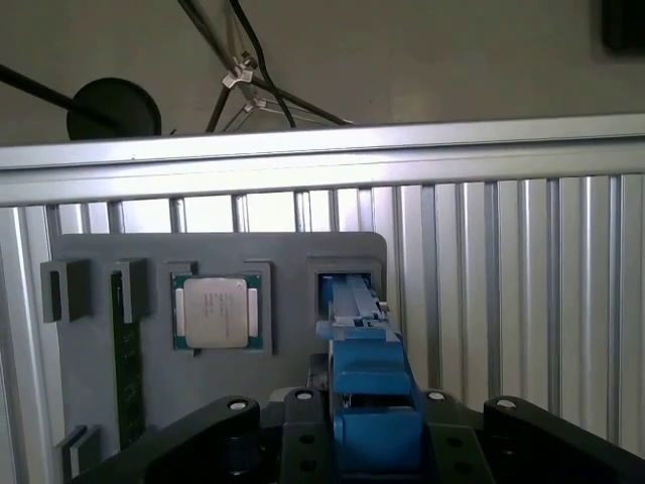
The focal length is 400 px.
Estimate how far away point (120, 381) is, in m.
0.231
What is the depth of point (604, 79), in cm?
107.7
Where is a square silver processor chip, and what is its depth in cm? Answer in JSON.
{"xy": [216, 303], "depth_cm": 23.5}
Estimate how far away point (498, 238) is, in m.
0.261
